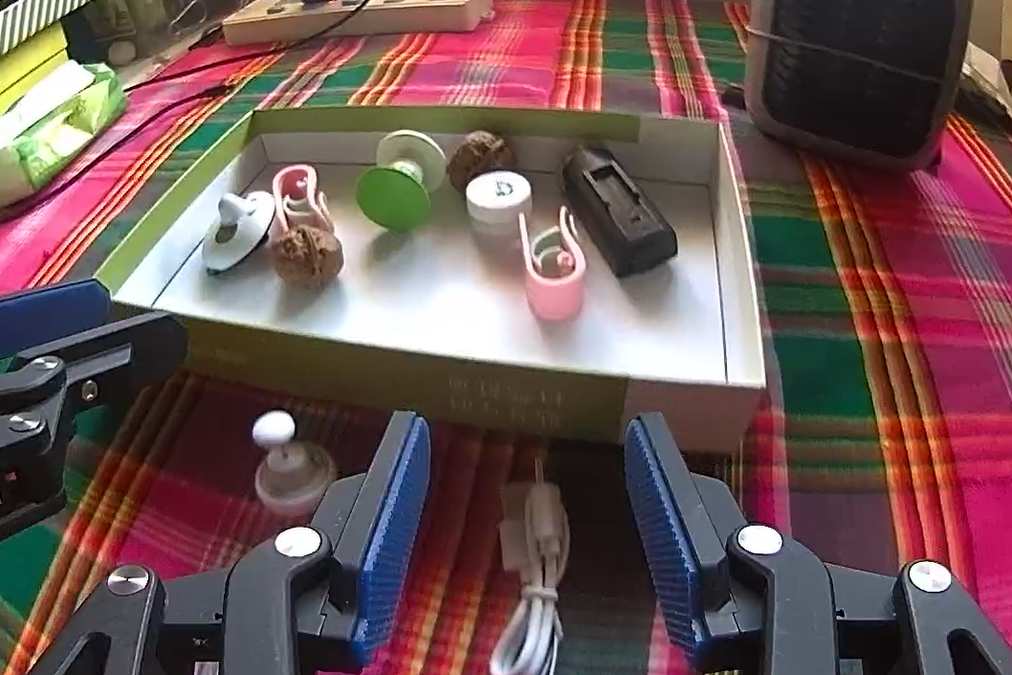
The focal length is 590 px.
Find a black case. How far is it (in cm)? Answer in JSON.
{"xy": [617, 213], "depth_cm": 22.4}
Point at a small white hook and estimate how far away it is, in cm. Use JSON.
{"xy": [282, 462], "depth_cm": 15.2}
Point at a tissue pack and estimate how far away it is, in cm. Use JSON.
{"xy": [48, 132], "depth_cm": 31.1}
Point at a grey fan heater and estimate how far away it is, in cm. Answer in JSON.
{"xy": [861, 41], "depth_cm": 23.7}
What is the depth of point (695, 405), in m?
0.152
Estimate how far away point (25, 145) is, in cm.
29.2
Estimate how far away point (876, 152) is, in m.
0.264
